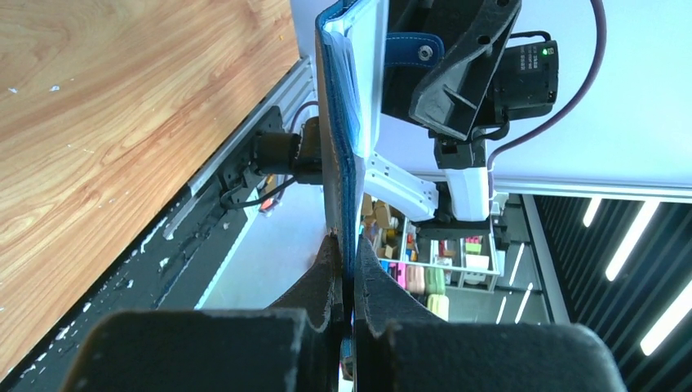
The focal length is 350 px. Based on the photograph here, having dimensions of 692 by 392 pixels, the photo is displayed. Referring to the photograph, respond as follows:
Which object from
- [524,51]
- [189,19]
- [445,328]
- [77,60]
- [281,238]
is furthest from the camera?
[281,238]

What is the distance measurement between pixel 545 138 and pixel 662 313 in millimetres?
2970

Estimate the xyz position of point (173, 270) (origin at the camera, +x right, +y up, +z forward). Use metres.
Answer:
(-0.193, -0.077, 0.378)

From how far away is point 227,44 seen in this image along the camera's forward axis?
0.447m

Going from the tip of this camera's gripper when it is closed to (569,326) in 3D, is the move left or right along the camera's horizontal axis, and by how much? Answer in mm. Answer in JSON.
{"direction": "right", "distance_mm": 22}

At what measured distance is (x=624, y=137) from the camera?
70.2 cm

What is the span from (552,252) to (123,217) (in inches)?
186.02

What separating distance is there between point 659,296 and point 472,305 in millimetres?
1881

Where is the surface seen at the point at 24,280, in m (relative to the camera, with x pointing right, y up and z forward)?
(-0.221, -0.054, 0.235)

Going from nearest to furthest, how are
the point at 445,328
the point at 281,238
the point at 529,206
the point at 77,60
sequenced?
1. the point at 445,328
2. the point at 77,60
3. the point at 281,238
4. the point at 529,206

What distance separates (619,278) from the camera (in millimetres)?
3183

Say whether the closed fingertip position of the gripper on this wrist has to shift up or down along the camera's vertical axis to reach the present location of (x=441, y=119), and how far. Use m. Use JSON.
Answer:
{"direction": "up", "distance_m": 0.072}

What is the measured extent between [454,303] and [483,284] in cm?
42.8

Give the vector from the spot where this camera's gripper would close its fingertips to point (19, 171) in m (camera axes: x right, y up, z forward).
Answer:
(-0.216, 0.036, 0.079)

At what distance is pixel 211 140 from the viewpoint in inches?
16.96

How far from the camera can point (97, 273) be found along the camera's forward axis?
0.288 metres

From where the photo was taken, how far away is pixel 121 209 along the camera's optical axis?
0.308 meters

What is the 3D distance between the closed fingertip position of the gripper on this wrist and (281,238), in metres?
0.528

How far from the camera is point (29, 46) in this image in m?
0.229

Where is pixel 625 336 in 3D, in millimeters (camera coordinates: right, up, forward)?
(2390, -1194, 3051)

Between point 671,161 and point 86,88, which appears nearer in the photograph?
point 86,88

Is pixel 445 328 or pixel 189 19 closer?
pixel 445 328

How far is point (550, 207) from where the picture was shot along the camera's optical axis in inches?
169.03

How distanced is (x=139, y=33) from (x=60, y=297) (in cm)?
23.0

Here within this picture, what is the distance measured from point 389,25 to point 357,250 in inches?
7.47

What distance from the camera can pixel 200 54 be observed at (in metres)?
0.398

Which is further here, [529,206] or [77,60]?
[529,206]
